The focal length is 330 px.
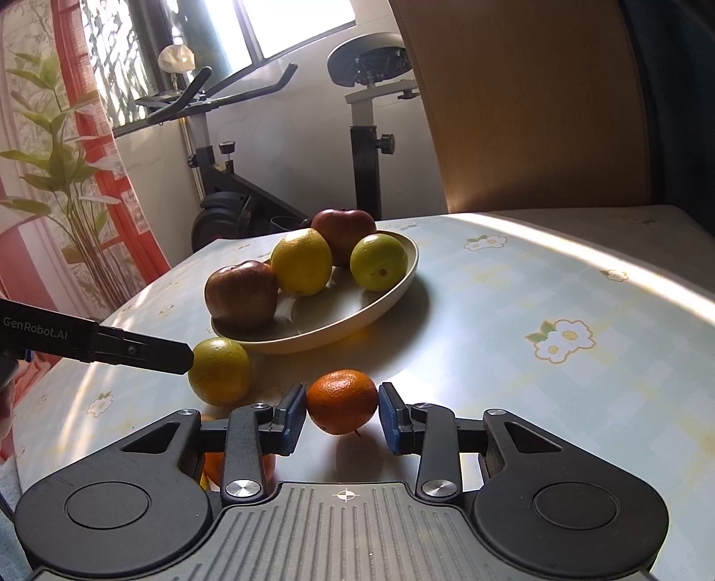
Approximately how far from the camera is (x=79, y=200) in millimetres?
680

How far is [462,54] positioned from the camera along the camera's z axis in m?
0.309

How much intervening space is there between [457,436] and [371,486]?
0.033 meters

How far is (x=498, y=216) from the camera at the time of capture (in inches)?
14.35

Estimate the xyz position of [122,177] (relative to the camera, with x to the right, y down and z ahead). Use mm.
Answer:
(-669, -416, 790)

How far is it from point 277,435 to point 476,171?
0.433 meters

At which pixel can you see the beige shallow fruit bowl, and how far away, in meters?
(399,290), 0.238 meters

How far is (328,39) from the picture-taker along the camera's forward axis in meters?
0.832

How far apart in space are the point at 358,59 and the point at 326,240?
0.508 meters

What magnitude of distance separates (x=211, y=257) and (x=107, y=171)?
22.23 inches

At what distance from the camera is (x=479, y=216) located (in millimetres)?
382

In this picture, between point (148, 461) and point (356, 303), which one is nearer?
point (148, 461)

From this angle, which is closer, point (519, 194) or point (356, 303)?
point (356, 303)

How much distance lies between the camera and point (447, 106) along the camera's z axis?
36.5 centimetres

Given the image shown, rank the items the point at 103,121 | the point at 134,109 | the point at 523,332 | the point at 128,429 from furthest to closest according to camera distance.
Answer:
1. the point at 134,109
2. the point at 103,121
3. the point at 128,429
4. the point at 523,332

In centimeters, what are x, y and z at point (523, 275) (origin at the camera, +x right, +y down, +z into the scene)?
(14.6, -3.1, 24.3)

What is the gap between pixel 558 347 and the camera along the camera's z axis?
0.170m

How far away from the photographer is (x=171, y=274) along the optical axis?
606 millimetres
